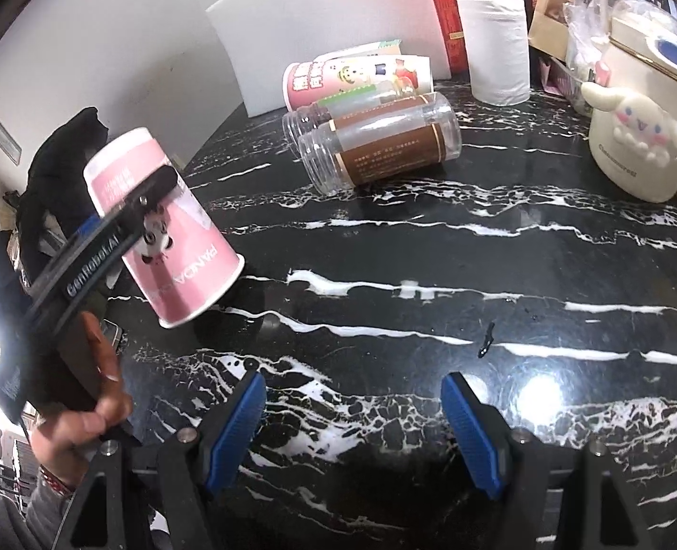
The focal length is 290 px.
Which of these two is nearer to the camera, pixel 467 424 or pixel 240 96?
pixel 467 424

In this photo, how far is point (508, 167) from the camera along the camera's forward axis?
20.2 centimetres

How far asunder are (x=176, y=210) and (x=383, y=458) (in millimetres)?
197

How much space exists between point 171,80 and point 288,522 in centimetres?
98.1

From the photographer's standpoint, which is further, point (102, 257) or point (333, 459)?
point (333, 459)

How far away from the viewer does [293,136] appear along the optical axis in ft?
0.838

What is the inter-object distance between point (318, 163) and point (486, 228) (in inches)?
5.11

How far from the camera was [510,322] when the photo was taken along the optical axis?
0.466ft

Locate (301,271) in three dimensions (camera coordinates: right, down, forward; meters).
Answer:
(-0.027, -0.003, 0.216)

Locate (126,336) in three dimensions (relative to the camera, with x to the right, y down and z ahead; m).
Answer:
(-0.249, 0.066, 0.269)

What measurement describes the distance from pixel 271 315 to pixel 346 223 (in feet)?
0.294

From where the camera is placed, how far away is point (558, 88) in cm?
23.6

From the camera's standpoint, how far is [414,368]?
0.149 m

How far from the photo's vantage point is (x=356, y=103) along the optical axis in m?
0.236

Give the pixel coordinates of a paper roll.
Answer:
(497, 49)

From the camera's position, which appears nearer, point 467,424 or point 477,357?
point 467,424

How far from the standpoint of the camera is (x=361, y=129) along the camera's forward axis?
19.6cm

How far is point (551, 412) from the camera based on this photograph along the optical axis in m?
0.107
